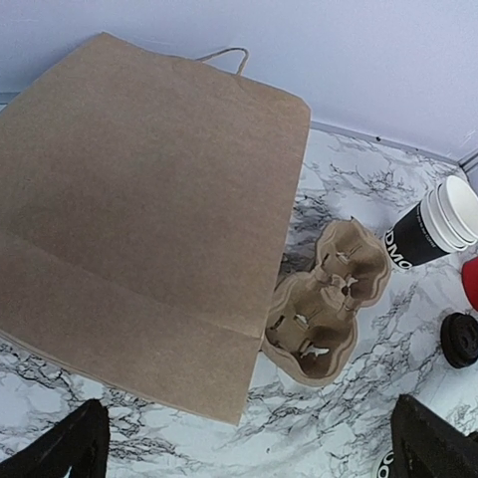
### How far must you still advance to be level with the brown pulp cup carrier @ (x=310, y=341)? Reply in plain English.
In the gripper's forward direction, the gap from the tips to the brown pulp cup carrier @ (x=310, y=341) measures 0.217 metres.

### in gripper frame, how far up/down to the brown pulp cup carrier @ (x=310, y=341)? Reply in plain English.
The up/down offset of the brown pulp cup carrier @ (x=310, y=341) from the tool axis, in the end effector's frame, is 0.156 metres down.

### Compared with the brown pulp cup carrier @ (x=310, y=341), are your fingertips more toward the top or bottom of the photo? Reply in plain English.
The fingertips are closer to the bottom edge than the brown pulp cup carrier @ (x=310, y=341).

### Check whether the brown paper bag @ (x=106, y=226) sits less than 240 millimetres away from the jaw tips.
Yep.

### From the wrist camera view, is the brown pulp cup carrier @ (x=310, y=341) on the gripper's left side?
Nope.

